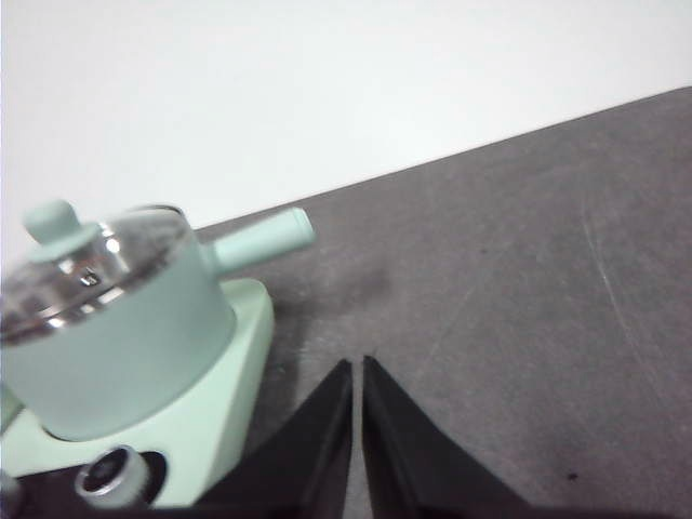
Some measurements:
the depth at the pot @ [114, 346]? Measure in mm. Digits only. 294
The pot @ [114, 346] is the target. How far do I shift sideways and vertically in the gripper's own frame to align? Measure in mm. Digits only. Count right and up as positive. (-145, -84)
